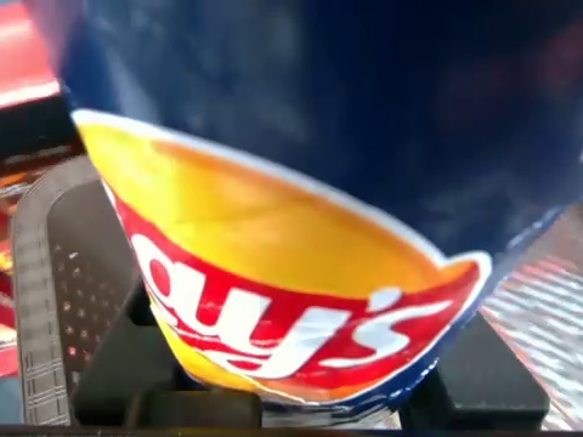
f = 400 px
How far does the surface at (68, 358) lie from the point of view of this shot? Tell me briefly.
Seen from the camera, the surface at (68, 358) lies at a depth of 17.5 cm.

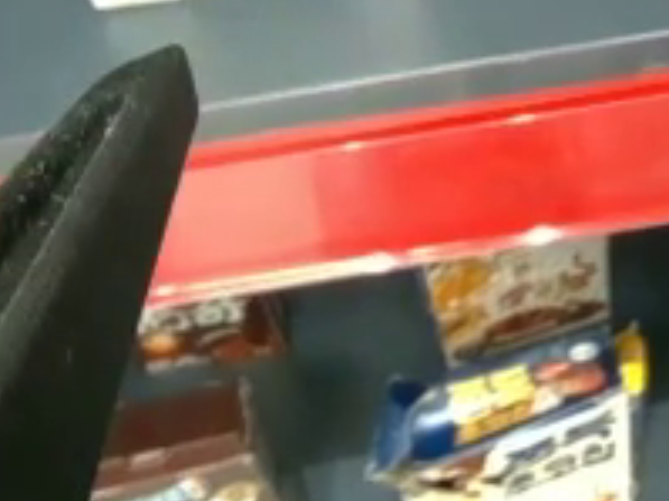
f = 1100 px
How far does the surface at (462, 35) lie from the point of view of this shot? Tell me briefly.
Seen from the camera, the surface at (462, 35) lies at a depth of 24.4 cm.

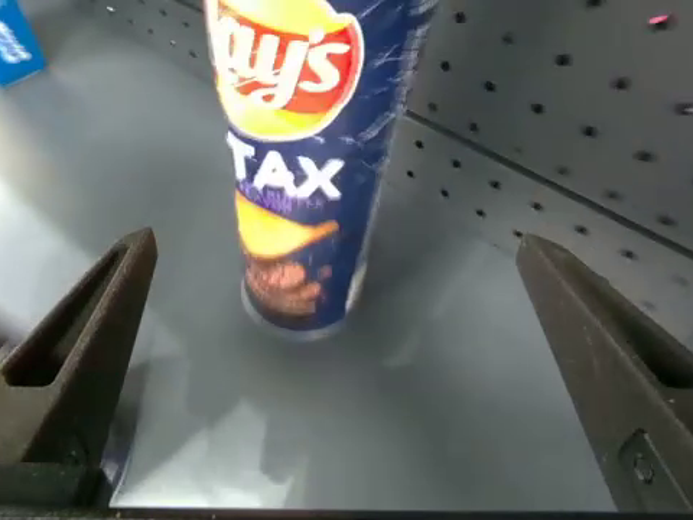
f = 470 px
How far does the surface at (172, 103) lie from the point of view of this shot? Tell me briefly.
Seen from the camera, the surface at (172, 103) lies at a depth of 32.4 cm.

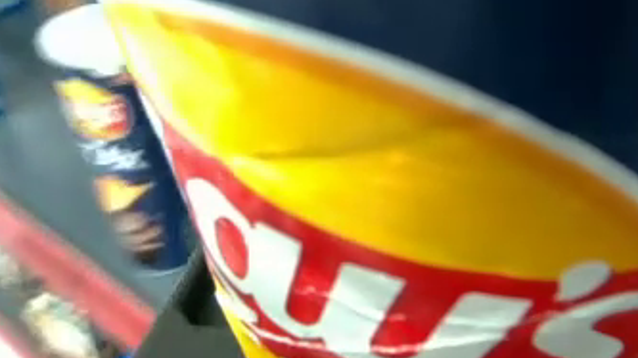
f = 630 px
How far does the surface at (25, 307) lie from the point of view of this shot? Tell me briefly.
Seen from the camera, the surface at (25, 307) lies at a depth of 95.0 cm.

